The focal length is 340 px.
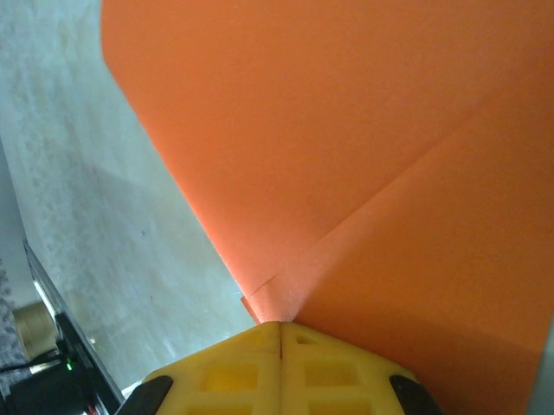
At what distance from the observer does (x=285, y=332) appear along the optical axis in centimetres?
8.3

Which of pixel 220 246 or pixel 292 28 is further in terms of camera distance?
pixel 220 246

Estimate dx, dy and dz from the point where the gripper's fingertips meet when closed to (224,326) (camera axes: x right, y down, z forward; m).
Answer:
(-0.019, 0.006, 0.028)

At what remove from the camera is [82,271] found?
0.28 metres

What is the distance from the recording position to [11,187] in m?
0.52

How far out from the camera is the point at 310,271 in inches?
3.22

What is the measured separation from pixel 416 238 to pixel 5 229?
0.65m

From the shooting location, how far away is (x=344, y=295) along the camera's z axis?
7.6 cm

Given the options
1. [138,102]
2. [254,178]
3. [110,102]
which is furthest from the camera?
[110,102]

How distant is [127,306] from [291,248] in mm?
161

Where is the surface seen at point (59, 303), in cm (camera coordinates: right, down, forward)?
(-27.2, 11.6, 42.0)

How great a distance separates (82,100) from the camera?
0.573ft

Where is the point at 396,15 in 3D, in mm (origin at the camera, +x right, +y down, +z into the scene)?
(19, -31, 54)

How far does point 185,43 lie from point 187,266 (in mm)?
78

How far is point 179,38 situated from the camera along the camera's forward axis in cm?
9.7

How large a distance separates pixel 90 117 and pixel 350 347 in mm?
167

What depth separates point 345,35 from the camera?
0.06 m

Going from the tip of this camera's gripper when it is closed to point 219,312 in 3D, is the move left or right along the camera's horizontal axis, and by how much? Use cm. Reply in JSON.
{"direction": "left", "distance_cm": 2.1}

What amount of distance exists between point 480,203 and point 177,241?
109 millimetres

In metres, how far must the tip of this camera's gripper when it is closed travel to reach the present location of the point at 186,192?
0.06

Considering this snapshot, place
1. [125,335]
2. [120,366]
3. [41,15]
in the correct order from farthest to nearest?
[120,366]
[125,335]
[41,15]

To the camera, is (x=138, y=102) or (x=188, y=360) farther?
(x=138, y=102)

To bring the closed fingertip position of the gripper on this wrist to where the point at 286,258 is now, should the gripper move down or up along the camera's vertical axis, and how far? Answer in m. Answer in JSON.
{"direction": "up", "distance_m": 0.023}

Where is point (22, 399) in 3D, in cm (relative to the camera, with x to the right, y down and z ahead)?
(-24.0, 17.8, 31.7)

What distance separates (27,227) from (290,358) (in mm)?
531

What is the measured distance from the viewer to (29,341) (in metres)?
0.47

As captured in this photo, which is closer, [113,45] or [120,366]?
[113,45]
